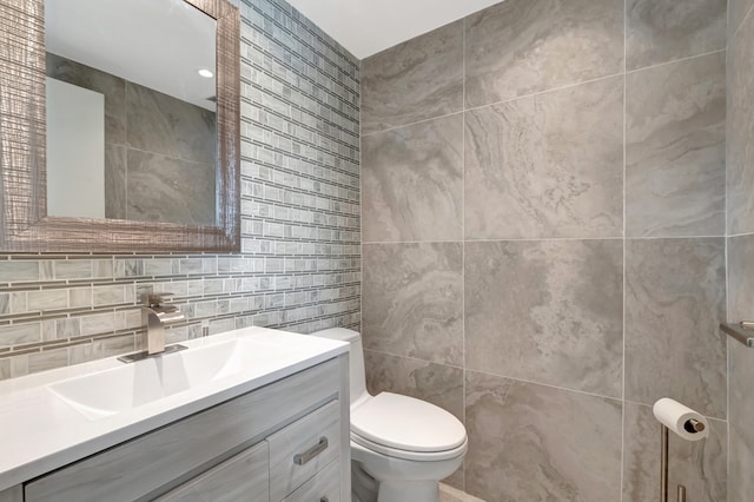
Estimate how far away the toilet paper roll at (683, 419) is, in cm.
97.0
